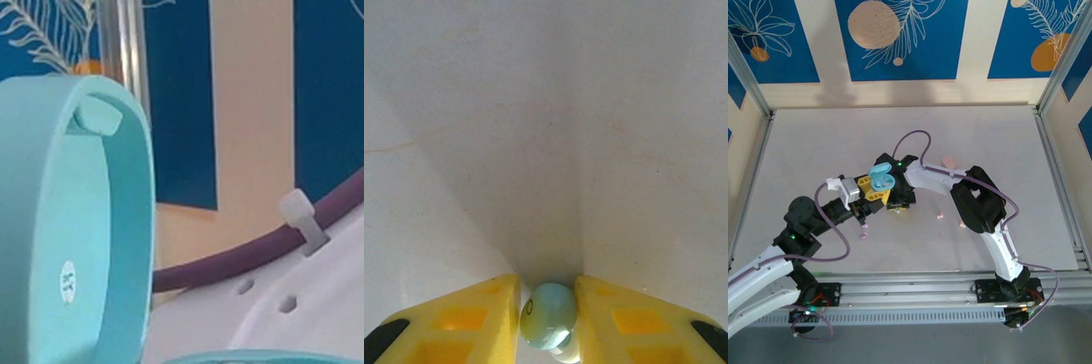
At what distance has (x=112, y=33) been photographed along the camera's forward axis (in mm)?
918

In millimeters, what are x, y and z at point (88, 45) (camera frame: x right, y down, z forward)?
(-111, -167, 908)

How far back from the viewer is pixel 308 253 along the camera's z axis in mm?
188

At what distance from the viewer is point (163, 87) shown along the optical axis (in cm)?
92.8

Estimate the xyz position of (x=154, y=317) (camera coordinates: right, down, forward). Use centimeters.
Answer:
(-0.7, 3.9, 20.7)

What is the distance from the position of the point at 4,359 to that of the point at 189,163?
868 millimetres

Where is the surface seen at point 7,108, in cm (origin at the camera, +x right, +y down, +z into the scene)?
(-1.7, -0.7, 7.5)

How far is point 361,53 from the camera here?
76.4 centimetres

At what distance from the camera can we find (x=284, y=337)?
169 mm

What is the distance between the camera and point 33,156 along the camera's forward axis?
0.07 metres

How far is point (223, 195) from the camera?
0.91 metres

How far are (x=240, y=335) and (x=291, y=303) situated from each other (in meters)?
0.01

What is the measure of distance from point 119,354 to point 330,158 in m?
0.73

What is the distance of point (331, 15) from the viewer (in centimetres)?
77.4

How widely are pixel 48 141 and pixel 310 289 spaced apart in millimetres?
118

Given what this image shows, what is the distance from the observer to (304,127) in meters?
0.82

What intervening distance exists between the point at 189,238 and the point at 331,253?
0.78 metres
